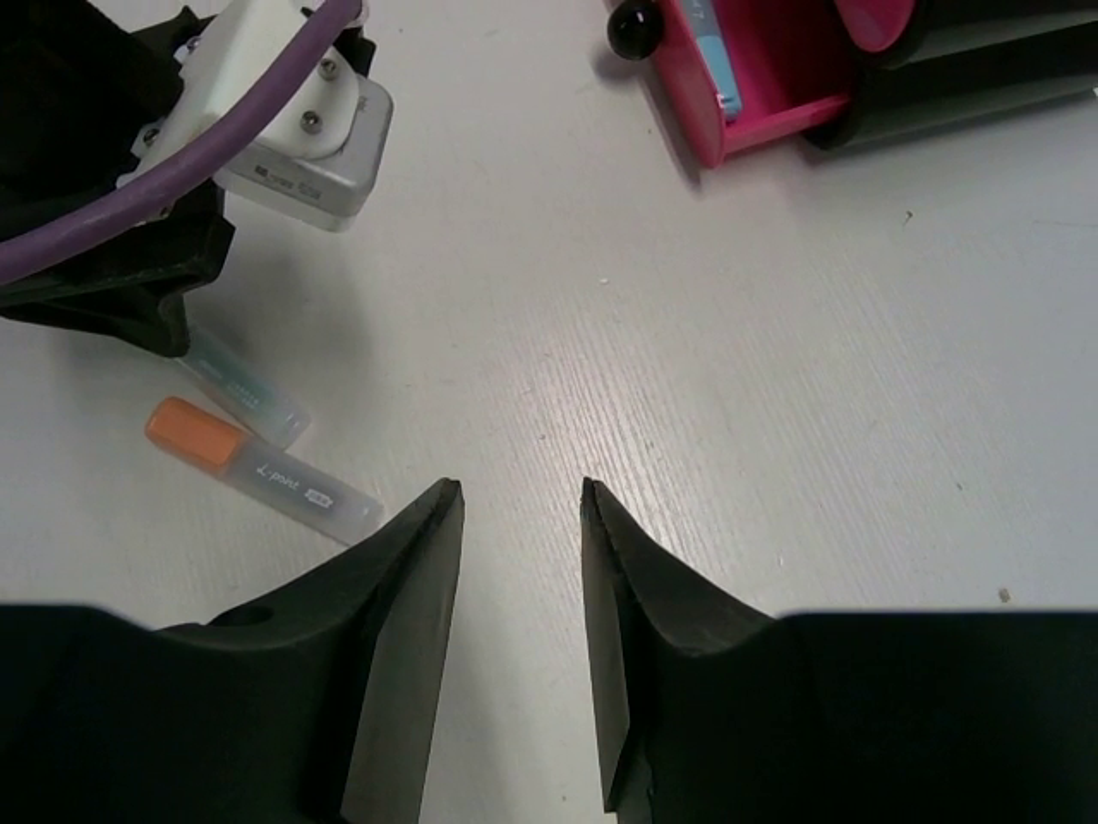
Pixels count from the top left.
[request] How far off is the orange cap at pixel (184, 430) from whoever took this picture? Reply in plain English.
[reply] Seen from the camera, the orange cap at pixel (184, 430) lies at a depth of 31 cm.
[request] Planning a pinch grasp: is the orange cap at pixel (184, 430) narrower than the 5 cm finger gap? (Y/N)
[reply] Y.
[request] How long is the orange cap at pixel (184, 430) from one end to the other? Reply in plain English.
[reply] Physically, the orange cap at pixel (184, 430) is about 4 cm in length.
